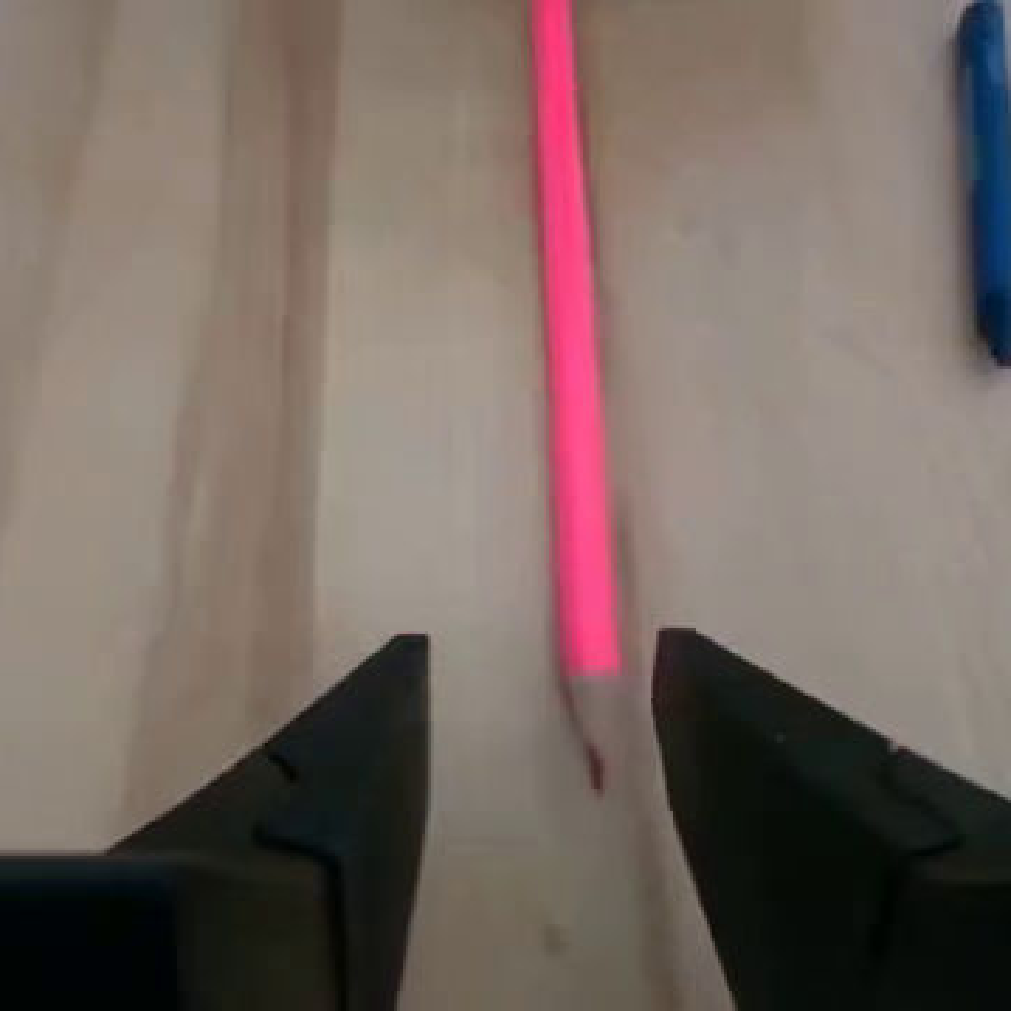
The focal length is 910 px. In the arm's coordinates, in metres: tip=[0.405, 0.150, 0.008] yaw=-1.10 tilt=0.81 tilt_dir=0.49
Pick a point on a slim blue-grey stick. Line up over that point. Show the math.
Slim blue-grey stick: at (995, 209)
Spot straight below the gripper: (530, 705)
Error right in the picture: about 0.086 m
Error up in the picture: about 0.090 m
Picture right, in the arm's axes = (cos(yaw), sin(yaw)) = (cos(-1.10), sin(-1.10)) = (0.454, -0.891)
Picture up, in the arm's axes = (-sin(yaw), cos(yaw)) = (0.891, 0.454)
Move = error right * picture right + error up * picture up = 0.086 * (0.454, -0.891) + 0.090 * (0.891, 0.454) = (0.119, -0.036) m
Target = tip + move = (0.405, 0.150) + (0.119, -0.036) = (0.524, 0.114) m
Distance to move = sqrt(0.119^2 + (-0.036)^2) = 0.124 m
Already lined up (within 0.02 m)? 0.124 >= 0.02, so no
